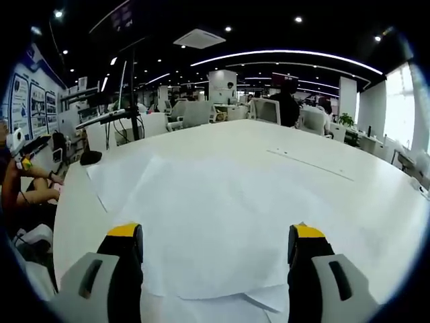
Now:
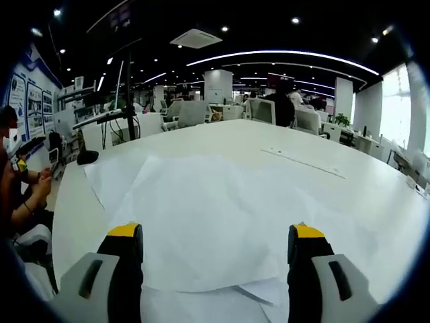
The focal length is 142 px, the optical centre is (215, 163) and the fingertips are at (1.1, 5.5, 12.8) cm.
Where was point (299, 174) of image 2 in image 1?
[306, 175]
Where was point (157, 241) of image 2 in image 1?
[159, 244]
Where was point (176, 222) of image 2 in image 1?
[179, 224]
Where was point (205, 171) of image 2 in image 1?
[210, 172]
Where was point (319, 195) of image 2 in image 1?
[324, 196]
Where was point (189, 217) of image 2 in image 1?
[192, 219]
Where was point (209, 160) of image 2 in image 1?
[214, 161]
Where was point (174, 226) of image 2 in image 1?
[177, 228]
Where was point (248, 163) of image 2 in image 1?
[254, 164]
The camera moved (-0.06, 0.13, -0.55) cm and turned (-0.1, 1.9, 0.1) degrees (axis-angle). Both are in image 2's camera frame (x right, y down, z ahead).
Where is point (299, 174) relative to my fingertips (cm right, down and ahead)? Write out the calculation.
Match in image 1: (306, 175)
Lens distortion: too large to triangulate
Depth: about 28.9 cm
Right of the camera: about 19.8 cm
Down from the camera: about 2.7 cm
Offset = (right, down, depth) - fingertips = (19.8, 2.7, 28.9) - (1.1, 5.5, 12.8) = (18.7, -2.8, 16.1) cm
Between the fingers? no
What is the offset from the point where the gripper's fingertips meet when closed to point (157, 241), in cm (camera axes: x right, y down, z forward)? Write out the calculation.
Match in image 1: (159, 244)
Lens distortion: too large to triangulate
Depth: about 13.9 cm
Right of the camera: about -6.8 cm
Down from the camera: about 9.3 cm
Offset = (right, down, depth) - fingertips = (-6.8, 9.3, 13.9) - (1.1, 5.5, 12.8) = (-7.9, 3.8, 1.1) cm
Between the fingers? no
